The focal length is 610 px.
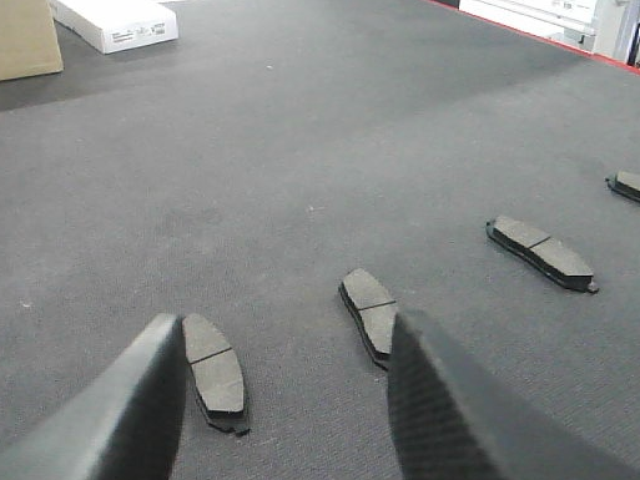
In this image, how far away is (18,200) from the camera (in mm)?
640

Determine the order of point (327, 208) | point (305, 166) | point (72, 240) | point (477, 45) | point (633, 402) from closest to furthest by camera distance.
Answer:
point (633, 402) < point (72, 240) < point (327, 208) < point (305, 166) < point (477, 45)

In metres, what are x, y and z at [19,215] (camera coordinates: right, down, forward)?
(-0.308, -0.025, 0.617)

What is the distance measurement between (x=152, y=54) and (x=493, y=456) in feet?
3.433

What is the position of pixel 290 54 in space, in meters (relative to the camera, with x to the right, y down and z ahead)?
(-0.051, -0.315, 1.022)

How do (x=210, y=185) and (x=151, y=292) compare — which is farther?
(x=210, y=185)

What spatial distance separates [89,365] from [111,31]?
72.9 cm

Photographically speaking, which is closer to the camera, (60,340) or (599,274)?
(60,340)

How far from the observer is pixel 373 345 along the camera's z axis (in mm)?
462

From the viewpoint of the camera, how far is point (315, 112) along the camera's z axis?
827 millimetres

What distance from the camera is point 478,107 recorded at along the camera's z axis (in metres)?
0.842

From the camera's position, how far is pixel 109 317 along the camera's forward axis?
0.498m

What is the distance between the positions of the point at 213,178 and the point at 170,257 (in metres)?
0.146

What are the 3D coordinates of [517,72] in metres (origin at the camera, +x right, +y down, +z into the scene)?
(0.302, -0.258, 0.950)

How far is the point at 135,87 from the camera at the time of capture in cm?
89.6

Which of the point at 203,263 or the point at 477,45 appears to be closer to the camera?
the point at 203,263

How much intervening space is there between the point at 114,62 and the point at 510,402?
1.011 m

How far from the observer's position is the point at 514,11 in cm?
116.4

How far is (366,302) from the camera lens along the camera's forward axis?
19.65 inches

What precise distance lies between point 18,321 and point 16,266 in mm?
76

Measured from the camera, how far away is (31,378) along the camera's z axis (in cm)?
44.6

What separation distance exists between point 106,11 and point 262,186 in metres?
0.609

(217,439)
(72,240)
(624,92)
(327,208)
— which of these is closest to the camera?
(217,439)
